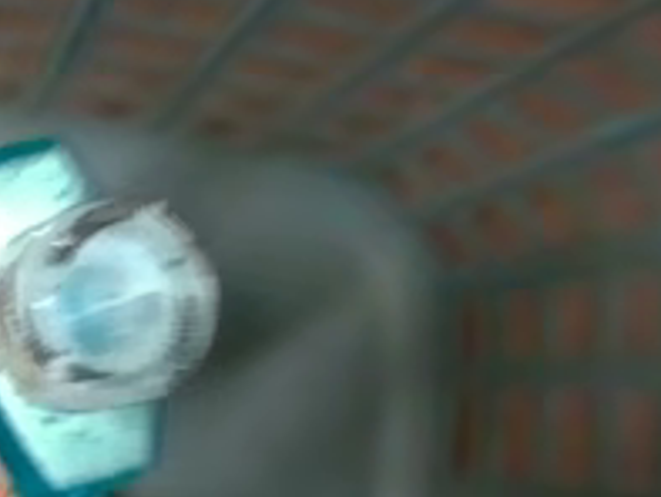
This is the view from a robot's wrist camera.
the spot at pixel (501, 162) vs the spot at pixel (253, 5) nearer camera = the spot at pixel (253, 5)
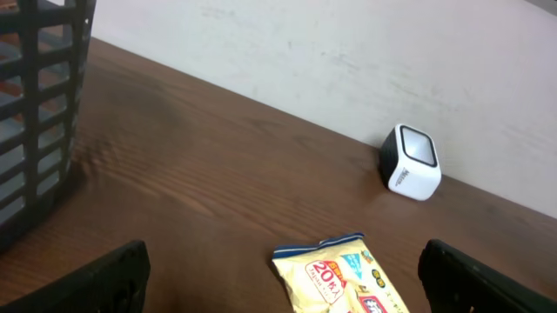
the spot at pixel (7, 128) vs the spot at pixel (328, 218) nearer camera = the spot at pixel (7, 128)
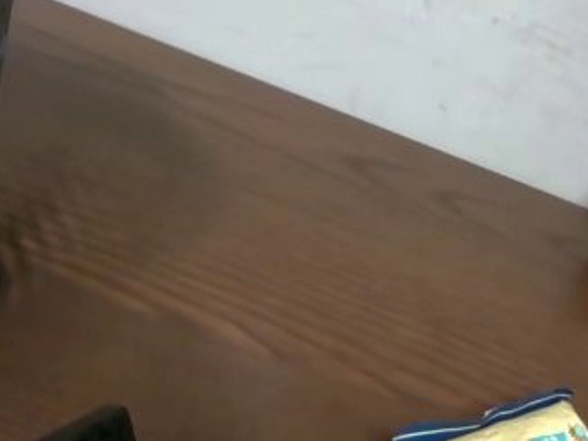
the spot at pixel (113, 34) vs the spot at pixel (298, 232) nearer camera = the spot at pixel (298, 232)
